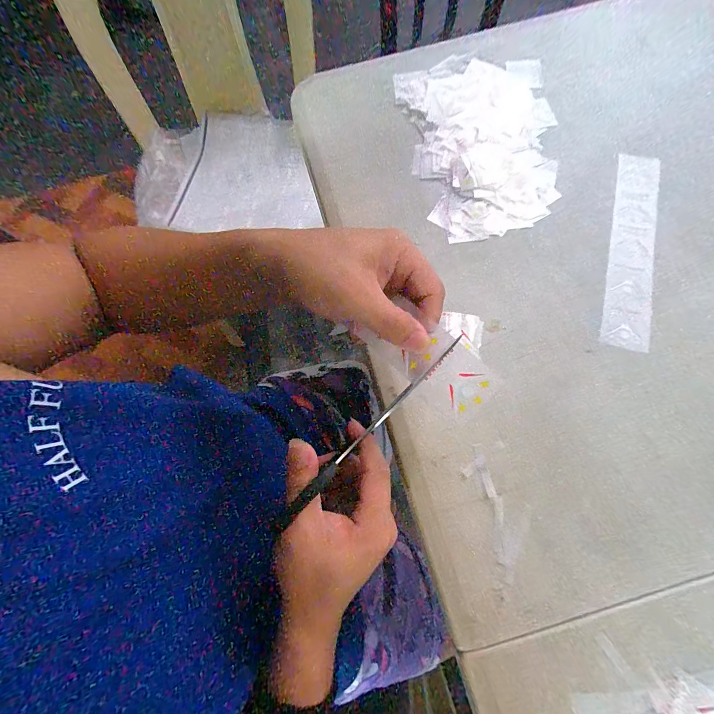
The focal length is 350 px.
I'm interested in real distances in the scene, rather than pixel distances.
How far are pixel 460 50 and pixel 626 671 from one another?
62.7cm

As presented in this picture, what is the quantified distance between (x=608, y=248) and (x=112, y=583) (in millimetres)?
483

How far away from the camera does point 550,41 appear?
427mm

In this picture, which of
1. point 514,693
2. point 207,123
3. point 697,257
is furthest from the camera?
point 207,123

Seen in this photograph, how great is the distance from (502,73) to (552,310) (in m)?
0.308

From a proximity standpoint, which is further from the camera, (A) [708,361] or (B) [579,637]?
(A) [708,361]

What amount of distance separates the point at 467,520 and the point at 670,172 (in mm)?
417

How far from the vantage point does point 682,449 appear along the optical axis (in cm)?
27.8

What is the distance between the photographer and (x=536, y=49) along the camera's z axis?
422 mm

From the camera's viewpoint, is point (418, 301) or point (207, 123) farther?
point (207, 123)

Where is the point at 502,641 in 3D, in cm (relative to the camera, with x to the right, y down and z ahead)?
(10.5, 20.6, 25.0)

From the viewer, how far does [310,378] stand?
26.6 centimetres

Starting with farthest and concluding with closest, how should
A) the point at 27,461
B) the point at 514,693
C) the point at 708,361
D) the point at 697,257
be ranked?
the point at 697,257
the point at 708,361
the point at 514,693
the point at 27,461

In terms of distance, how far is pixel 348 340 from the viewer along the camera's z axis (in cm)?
25.7

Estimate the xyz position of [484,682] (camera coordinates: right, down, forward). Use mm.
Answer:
(90, 229, 244)

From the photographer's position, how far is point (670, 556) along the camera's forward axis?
0.858 ft

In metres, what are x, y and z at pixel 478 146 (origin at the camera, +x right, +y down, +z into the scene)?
(0.133, -0.230, 0.377)

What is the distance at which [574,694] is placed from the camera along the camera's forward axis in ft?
0.780

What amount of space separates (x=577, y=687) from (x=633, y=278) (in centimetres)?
33.6

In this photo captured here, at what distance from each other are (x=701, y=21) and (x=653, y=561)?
62.5 cm

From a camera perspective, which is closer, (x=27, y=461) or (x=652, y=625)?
(x=27, y=461)

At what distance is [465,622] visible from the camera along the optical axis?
25.5 cm

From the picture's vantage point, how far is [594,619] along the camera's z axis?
9.90 inches
